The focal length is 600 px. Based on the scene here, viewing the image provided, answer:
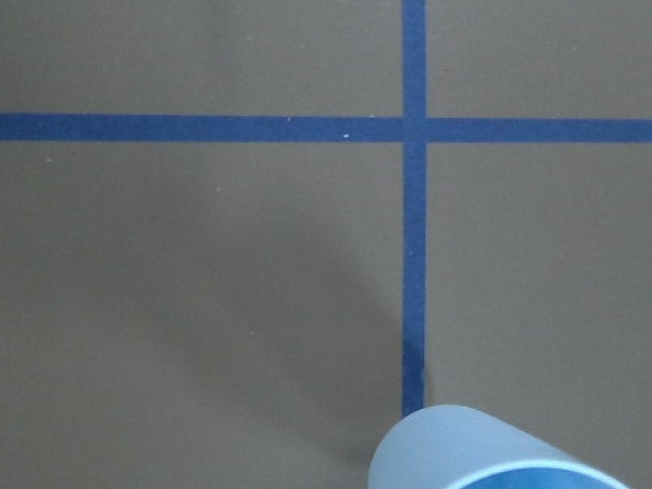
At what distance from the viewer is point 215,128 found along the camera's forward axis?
234 millimetres

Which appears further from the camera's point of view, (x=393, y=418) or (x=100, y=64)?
(x=393, y=418)

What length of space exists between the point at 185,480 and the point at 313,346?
0.075 m

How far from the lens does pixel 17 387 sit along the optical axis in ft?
0.748

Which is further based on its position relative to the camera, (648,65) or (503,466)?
(648,65)

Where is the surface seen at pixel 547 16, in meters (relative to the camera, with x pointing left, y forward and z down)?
(-0.092, 0.252, -0.095)

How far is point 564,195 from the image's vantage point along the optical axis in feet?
0.847

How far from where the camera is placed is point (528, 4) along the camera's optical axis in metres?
0.251

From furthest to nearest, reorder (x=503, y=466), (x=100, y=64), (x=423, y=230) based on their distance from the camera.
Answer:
(x=423, y=230) > (x=100, y=64) > (x=503, y=466)

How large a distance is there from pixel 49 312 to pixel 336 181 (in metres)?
0.121

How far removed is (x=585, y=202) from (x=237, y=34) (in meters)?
0.161

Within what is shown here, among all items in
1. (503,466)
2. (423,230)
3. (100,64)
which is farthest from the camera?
(423,230)

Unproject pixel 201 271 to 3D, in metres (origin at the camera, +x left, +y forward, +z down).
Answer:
(0.049, 0.236, 0.010)

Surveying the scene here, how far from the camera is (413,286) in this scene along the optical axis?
25.0cm

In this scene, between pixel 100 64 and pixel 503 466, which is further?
pixel 100 64

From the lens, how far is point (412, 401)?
25.3 centimetres

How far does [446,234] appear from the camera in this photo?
25.1cm

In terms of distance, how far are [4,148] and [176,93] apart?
65 millimetres

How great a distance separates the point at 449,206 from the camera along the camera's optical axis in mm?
251

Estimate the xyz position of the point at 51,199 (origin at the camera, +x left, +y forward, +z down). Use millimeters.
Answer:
(103, 226, -17)

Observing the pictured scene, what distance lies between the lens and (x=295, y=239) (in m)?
0.241

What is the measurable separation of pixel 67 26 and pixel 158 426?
15.5cm

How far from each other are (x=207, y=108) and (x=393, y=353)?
0.124m
